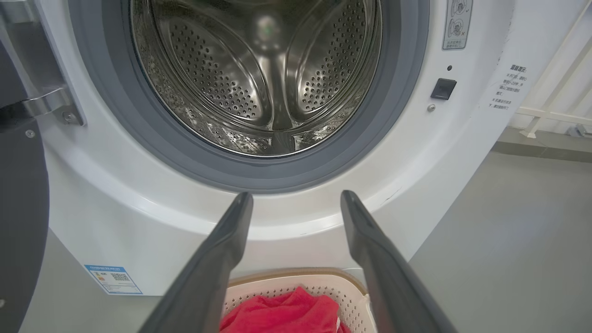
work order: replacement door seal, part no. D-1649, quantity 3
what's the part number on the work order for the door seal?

the part number is D-1649.

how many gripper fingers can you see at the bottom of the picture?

there are two gripper fingers.

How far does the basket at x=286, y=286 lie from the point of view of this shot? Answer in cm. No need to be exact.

41

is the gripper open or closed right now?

it's open

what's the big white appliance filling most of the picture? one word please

washer

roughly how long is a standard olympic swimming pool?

an olympic swimming pool is 50 metres long.

